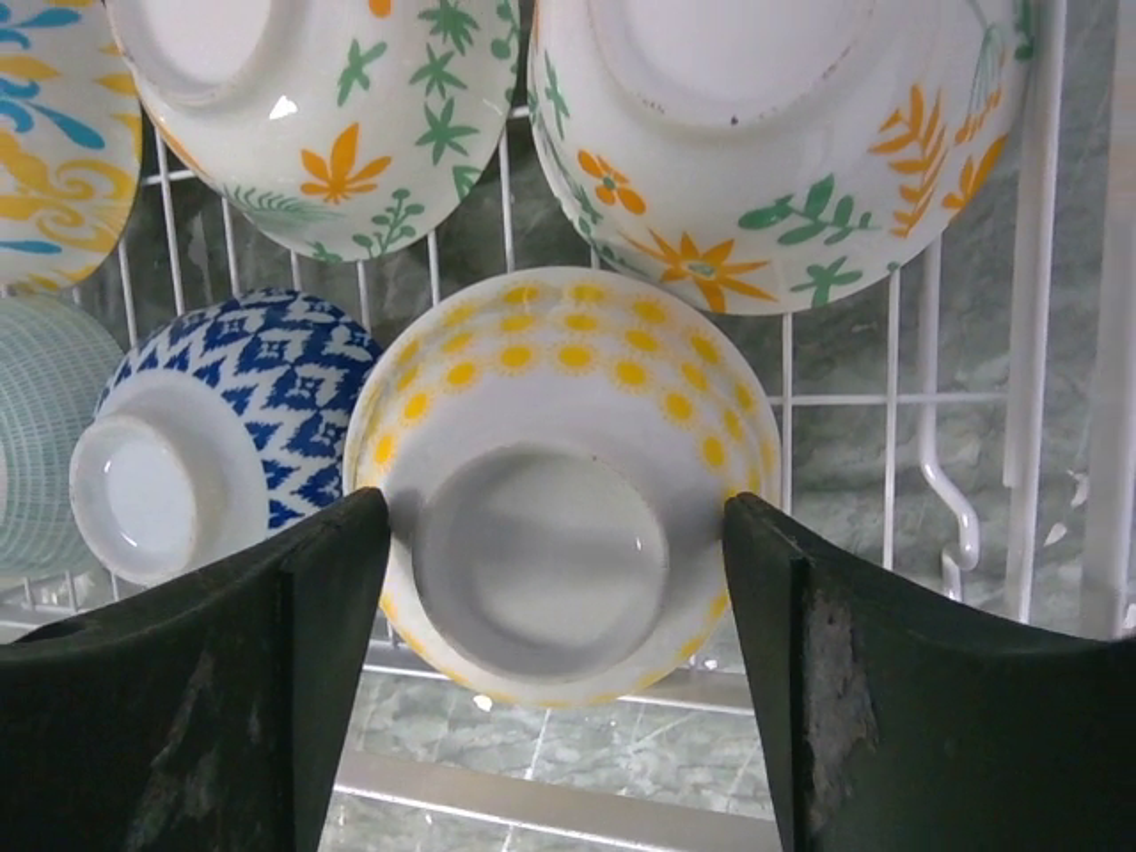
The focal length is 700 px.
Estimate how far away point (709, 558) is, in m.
0.15
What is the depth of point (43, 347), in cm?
24.3
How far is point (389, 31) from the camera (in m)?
0.16
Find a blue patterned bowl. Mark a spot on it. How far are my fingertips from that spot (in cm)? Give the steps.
Where the fingertips would meet: at (566, 500), depth ≈ 14.9 cm
Blue patterned bowl: at (210, 448), depth ≈ 18.7 cm
Ahead = object depth - fingertip depth = 18.7 - 14.9 = 3.8 cm
Right of the fingertips ≈ -9.7 cm
Down from the fingertips ≈ -1.0 cm
Total distance = √(ahead² + right² + down²) = √(3.8² + (-9.7)² + (-1.0)²) = 10.5 cm
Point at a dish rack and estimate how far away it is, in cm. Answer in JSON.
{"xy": [606, 820], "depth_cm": 15.6}
